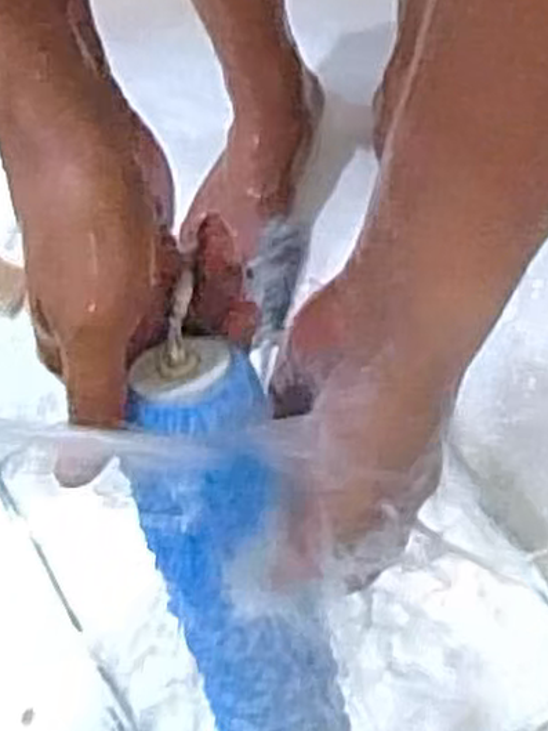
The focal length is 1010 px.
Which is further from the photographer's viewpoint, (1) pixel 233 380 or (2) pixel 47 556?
(2) pixel 47 556

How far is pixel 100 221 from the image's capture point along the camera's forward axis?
343 millimetres

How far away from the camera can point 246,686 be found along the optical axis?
1.403 feet

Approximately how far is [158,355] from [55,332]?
0.048 meters

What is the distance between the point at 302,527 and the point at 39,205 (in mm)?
152

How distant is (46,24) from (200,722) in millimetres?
471

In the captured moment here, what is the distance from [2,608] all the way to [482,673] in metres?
0.357

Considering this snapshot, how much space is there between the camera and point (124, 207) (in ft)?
1.144

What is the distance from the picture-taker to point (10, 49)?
0.336 metres

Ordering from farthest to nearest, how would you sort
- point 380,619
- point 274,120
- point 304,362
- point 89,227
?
1. point 274,120
2. point 380,619
3. point 304,362
4. point 89,227

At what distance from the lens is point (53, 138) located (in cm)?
33.9

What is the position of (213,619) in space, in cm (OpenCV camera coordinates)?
(-2.4, 10.3, 40.6)

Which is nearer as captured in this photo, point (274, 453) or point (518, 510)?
point (274, 453)

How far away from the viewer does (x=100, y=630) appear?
68.5cm

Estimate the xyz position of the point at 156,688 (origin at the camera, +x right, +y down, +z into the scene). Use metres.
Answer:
(-0.078, 0.216, 0.670)

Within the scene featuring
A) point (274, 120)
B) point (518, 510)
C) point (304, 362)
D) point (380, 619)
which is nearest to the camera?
point (304, 362)

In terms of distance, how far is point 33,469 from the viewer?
0.719 meters

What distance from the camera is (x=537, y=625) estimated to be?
0.655 meters

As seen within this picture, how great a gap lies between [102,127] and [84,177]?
0.070 feet

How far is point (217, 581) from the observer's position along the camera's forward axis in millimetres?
389

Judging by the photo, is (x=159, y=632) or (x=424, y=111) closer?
(x=424, y=111)

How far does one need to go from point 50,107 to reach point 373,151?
0.585 meters

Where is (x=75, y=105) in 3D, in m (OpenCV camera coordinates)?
(-0.067, -0.088, 0.345)
